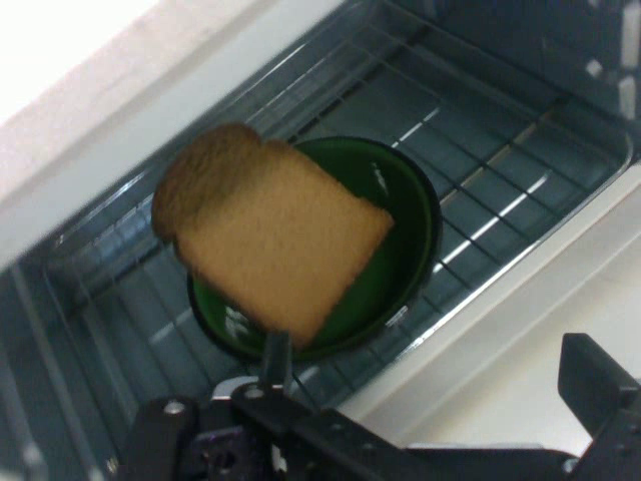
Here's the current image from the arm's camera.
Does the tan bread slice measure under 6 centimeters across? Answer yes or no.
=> no
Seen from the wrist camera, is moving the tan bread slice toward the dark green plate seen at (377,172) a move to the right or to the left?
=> right
